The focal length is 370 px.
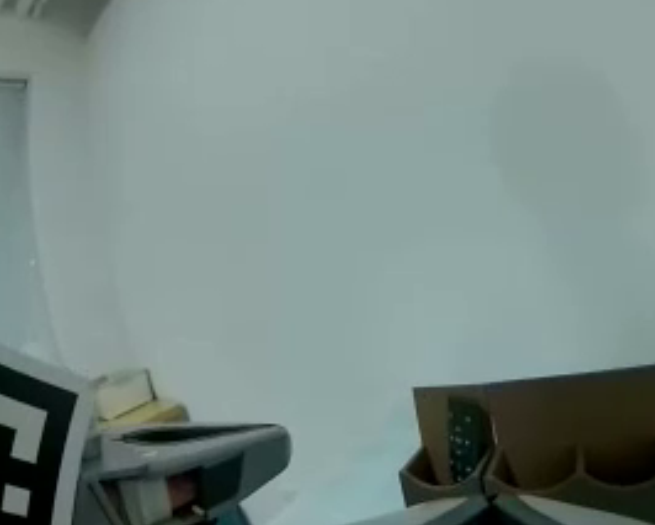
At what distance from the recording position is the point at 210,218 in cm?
120.5

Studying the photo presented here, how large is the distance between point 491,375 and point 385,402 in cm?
28.4

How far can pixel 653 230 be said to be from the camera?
446 millimetres

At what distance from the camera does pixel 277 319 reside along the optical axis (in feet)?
3.455

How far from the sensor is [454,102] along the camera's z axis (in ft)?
2.207

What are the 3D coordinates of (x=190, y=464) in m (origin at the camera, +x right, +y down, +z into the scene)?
(-0.065, 0.083, 0.159)

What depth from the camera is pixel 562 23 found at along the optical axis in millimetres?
525

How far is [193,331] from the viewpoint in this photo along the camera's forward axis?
1362 millimetres

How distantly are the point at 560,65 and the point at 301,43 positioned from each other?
24.51 inches

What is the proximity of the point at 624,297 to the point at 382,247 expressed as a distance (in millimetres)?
496

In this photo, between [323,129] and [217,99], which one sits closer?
[323,129]

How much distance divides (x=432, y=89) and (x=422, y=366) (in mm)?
569

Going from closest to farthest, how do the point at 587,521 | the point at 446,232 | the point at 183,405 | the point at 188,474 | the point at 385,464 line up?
the point at 587,521, the point at 188,474, the point at 385,464, the point at 446,232, the point at 183,405

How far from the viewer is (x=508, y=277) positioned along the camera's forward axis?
62.6 cm

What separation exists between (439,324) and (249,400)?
0.739 m

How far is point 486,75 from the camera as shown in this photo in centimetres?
62.7

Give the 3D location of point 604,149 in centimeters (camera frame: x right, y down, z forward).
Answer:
(43.4, -21.1, 49.5)

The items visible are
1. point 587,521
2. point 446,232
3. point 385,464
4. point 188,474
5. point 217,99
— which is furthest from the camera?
point 217,99

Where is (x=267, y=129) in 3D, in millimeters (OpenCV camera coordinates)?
(-164, -336, 1011)

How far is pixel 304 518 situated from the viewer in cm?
44.8

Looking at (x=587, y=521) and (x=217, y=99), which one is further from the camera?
(x=217, y=99)

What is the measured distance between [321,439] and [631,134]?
1.044 m

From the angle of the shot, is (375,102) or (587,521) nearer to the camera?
(587,521)
